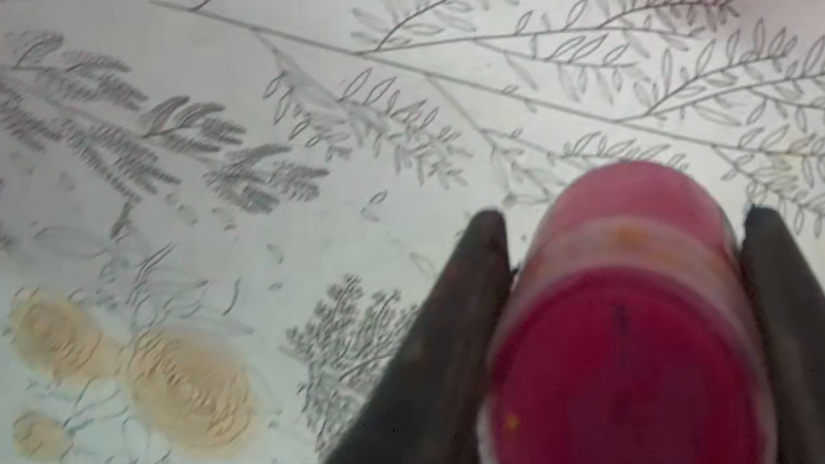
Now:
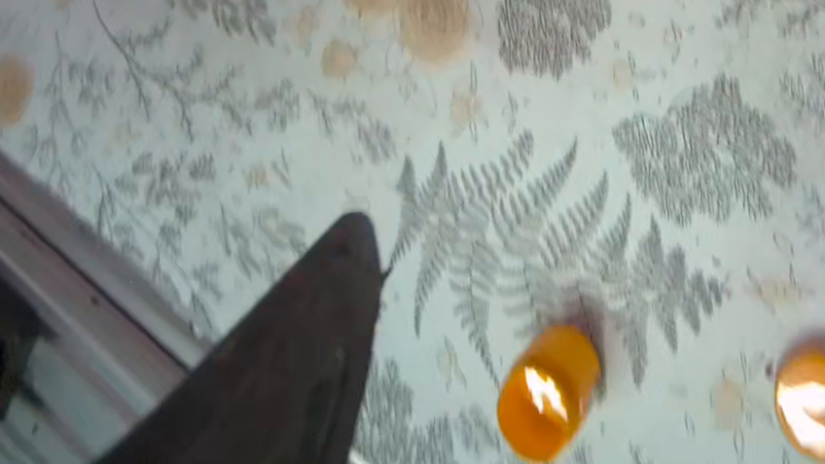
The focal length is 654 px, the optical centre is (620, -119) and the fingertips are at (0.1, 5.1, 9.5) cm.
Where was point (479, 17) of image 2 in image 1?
[269, 399]
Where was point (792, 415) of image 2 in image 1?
out of view
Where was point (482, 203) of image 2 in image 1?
out of view
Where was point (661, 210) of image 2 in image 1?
out of view
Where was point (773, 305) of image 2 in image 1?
out of view
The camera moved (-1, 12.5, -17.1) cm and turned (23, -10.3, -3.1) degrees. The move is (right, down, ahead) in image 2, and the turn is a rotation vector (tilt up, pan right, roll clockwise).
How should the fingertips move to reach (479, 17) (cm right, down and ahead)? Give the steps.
In image 1: (269, 399)
Lens distortion: small
Without the rotation = (269, 399) rotated by (-23, 10.3, 3.1) degrees = (215, 920)
Disparity in y = 920 - 17 = 903 px
Pixels from centre = 920 - (-119) = 1039 px
Depth = (focal length × move down - pixels from centre × move ahead) / disparity = (654 × 12.5 - 1039 × (-17.1)) / 903 = (8175 - (-17766.9)) / 903 = 25941.9 / 903 = 28.7 cm
Right of the camera ≈ -6.2 cm
Down from the camera ≈ 5.6 cm
From the fingertips = (right, down, depth) - fingertips = (-6.2, 5.6, 28.7) - (0.1, 5.1, 9.5) = (-6.3, 0.5, 19.2) cm
Between the fingers? no
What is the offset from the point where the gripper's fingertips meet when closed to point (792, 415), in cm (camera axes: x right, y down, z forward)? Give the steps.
In image 1: out of view, so can't triangulate
Depth by eye ≈ 24.1 cm
Right of the camera ≈ 6.4 cm
Down from the camera ≈ 18.4 cm
From the fingertips = (right, down, depth) - fingertips = (6.4, 18.4, 24.1) - (0.1, 5.1, 9.5) = (6.3, 13.3, 14.6) cm
Between the fingers? no
